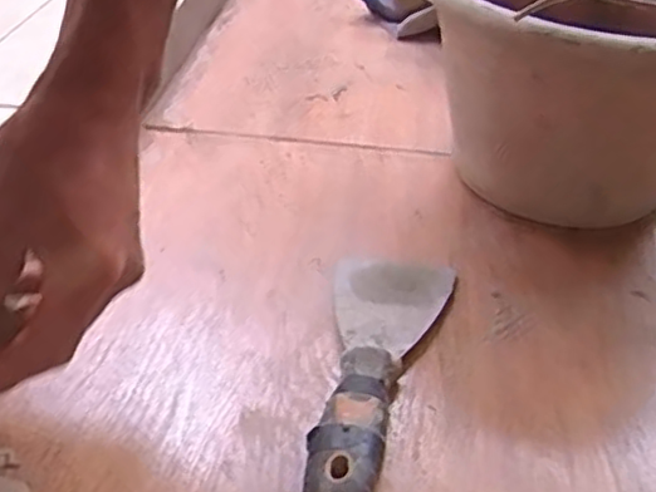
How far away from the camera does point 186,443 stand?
0.392 metres

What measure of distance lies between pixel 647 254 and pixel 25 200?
0.384 m

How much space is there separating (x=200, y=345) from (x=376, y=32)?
0.490 metres

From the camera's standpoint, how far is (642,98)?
44.3 centimetres

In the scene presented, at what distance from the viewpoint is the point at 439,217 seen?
0.564 m

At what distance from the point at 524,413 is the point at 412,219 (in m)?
0.188

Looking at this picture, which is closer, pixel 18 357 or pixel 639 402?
pixel 18 357

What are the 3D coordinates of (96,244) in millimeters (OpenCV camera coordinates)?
(-92, -1, 329)

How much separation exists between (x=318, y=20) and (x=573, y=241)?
44.3 cm

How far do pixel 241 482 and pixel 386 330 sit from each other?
11.7 centimetres

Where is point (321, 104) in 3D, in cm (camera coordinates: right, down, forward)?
(-0.6, -12.2, 69.0)

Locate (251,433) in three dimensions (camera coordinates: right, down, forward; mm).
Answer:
(-36, 91, 399)

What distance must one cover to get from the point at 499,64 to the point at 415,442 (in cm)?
22.9

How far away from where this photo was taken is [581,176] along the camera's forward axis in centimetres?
53.5

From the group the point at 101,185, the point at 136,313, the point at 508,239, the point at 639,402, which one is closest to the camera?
the point at 101,185

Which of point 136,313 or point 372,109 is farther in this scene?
point 372,109

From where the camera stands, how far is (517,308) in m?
0.484

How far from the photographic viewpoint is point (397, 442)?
0.397 meters

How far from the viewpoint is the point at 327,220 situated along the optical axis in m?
0.562

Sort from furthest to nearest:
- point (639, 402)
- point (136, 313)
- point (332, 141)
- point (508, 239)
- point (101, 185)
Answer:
point (332, 141) → point (508, 239) → point (136, 313) → point (639, 402) → point (101, 185)

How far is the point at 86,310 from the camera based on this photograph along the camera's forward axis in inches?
13.24

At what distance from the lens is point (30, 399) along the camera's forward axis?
411mm

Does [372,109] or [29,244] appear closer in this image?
[29,244]
